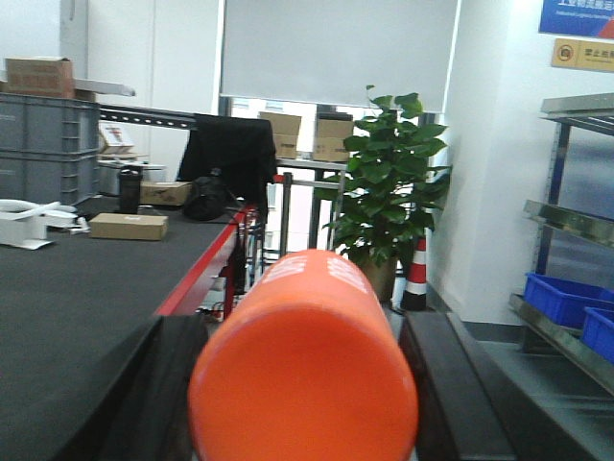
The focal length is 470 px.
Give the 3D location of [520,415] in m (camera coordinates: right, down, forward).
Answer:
(0.036, 0.033, 0.078)

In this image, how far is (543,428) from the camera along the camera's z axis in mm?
74

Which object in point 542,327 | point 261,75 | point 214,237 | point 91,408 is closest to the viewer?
point 91,408

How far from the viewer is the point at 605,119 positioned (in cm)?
232.3

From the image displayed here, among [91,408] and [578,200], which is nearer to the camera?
[91,408]

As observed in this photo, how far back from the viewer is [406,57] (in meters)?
3.416

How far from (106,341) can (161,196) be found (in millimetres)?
1479

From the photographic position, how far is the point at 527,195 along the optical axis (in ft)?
9.032

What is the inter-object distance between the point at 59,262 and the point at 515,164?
2442 millimetres

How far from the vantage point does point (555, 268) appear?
111.96 inches

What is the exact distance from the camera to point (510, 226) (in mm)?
2789

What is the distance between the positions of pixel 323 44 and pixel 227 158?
149.0 centimetres

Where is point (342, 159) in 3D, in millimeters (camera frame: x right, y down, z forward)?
(319, -343, 3276)

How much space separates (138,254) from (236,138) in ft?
3.486

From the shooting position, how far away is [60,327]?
821 millimetres

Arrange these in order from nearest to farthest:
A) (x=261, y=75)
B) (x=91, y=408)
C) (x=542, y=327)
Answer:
(x=91, y=408) < (x=542, y=327) < (x=261, y=75)

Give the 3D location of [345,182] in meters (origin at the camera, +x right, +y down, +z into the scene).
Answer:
(0.340, -0.180, 3.224)

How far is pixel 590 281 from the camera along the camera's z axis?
2.857 metres

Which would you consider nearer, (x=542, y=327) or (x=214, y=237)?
(x=214, y=237)

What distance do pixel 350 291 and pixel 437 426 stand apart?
0.035 m

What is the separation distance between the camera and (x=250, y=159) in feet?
7.801

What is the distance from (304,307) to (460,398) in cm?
3.1

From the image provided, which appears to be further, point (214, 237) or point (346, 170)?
point (346, 170)
